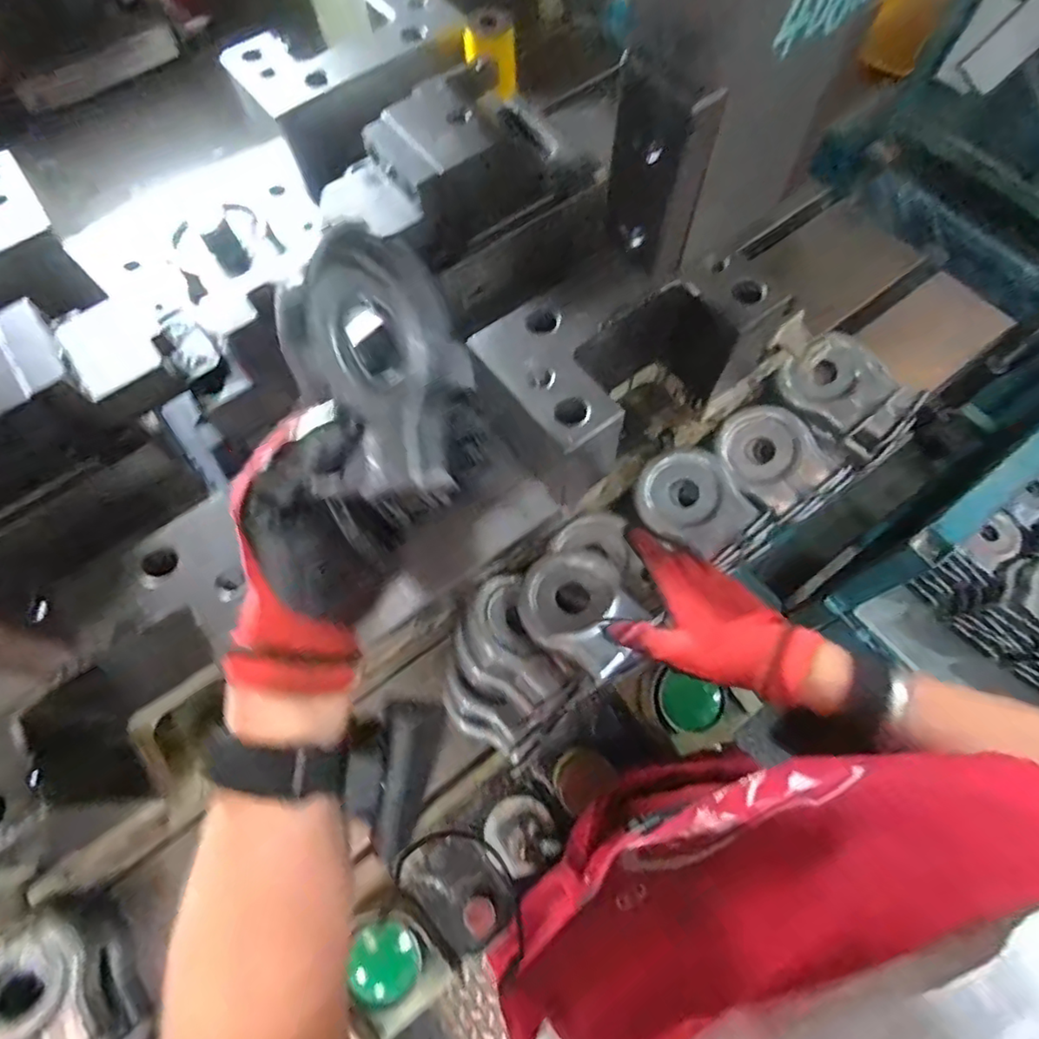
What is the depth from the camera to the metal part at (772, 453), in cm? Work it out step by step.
Opposite edges: (738, 411), (810, 499)
Actual span parallel to the image plane ≈ 12.3 cm
Apparent span = sqrt((810 - 738)^2 + (499 - 411)^2) = 114 px
Focal length ≈ 590 px
Depth = focal length * actual span / apparent span = 590 * 12.3 / 114 = 63.7 cm
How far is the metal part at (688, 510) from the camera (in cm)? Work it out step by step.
Opposite edges: (651, 460), (723, 552)
Actual span parallel to the image plane ≈ 12.1 cm
Apparent span = sqrt((723 - 651)^2 + (552 - 460)^2) = 117 px
Depth = focal length * actual span / apparent span = 590 * 12.1 / 117 = 61.0 cm
